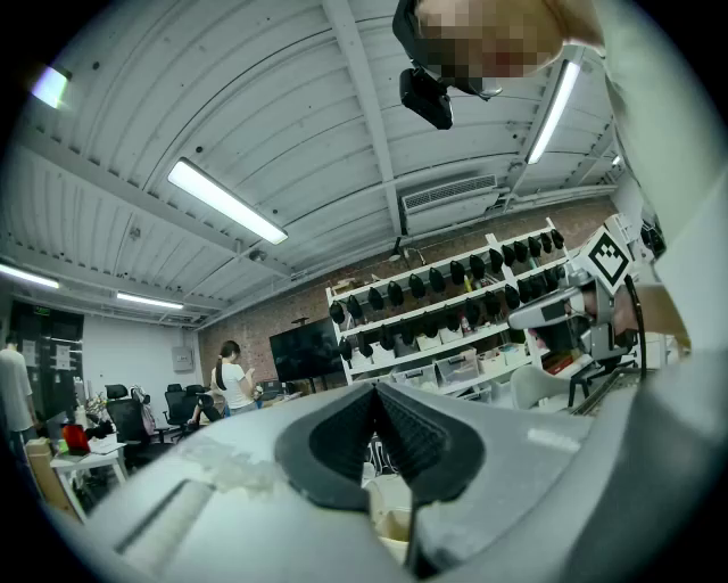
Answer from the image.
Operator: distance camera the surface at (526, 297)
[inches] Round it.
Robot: 54
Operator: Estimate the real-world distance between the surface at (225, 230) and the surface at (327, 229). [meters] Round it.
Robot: 1.29
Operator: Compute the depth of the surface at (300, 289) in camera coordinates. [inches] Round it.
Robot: 111
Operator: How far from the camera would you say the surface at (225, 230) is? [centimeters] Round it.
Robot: 163
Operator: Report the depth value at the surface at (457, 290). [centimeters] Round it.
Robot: 206
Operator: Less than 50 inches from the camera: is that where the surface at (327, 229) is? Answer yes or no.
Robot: no
